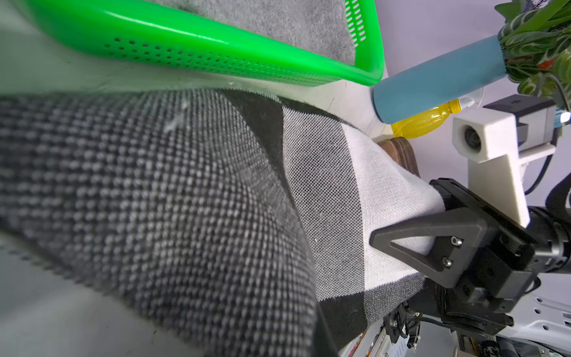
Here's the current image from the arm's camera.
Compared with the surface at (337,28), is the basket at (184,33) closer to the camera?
yes
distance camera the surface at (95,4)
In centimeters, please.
8.2 centimeters
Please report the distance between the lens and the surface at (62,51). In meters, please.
0.145 meters
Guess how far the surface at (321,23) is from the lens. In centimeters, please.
26.0 centimeters
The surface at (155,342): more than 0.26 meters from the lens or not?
no
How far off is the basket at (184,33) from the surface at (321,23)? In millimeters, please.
214 millimeters
